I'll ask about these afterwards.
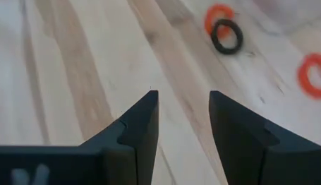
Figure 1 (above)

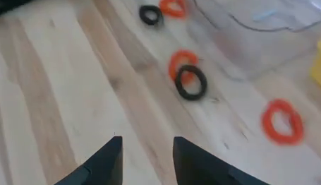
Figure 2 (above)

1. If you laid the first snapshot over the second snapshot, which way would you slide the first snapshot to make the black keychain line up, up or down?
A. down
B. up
A
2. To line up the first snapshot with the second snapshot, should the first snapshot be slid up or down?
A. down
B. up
A
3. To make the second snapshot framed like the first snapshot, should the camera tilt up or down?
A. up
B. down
B
